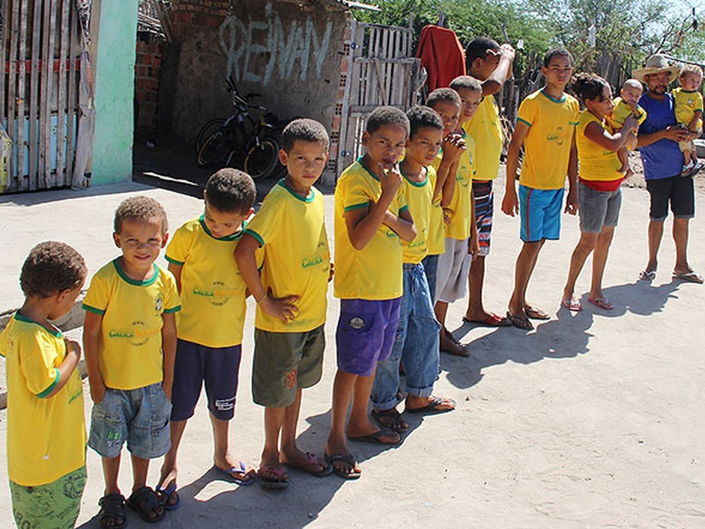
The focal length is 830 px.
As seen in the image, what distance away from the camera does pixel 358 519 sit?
351 centimetres

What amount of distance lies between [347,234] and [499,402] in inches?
63.8

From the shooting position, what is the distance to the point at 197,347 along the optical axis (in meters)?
3.45

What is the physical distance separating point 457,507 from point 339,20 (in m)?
7.86

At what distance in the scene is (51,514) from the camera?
2.89 metres

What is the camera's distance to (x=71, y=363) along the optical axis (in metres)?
2.83

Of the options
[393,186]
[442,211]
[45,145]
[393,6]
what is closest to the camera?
[393,186]

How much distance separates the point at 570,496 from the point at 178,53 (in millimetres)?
10227

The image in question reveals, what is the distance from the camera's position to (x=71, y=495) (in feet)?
9.63

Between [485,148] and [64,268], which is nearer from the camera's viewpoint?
[64,268]

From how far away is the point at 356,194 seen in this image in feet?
12.3

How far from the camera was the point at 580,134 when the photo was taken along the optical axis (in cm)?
636

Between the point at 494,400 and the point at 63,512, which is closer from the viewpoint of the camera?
the point at 63,512

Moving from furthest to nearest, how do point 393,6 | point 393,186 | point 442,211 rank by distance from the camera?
point 393,6
point 442,211
point 393,186

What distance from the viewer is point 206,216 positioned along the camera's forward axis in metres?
3.38

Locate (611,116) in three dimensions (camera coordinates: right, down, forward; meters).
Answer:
(2.05, -1.18, 6.58)

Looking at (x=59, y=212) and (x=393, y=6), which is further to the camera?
(x=393, y=6)

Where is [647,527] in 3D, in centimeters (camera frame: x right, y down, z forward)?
(131, 116, 366)

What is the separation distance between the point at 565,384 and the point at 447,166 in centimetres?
162

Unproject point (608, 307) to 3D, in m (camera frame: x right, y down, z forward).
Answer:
(2.04, 0.34, 6.61)

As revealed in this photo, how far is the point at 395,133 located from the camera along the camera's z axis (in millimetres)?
3772

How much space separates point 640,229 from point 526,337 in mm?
4321

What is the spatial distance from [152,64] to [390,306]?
969 cm
